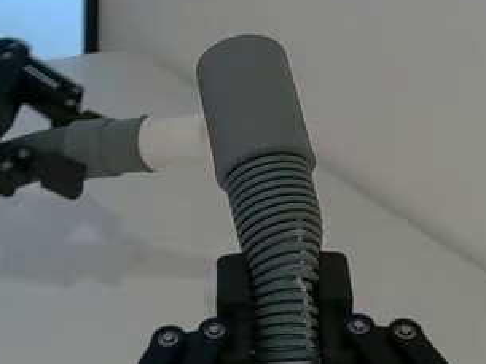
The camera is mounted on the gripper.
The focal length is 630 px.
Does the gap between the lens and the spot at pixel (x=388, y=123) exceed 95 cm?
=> nope
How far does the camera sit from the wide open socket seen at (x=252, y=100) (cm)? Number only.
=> 17.4
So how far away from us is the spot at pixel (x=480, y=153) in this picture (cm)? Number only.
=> 46.7
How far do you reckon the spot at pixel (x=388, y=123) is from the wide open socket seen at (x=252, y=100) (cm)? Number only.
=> 37.9
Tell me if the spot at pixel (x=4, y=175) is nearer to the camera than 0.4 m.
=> yep
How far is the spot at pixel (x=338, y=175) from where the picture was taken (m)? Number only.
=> 0.602
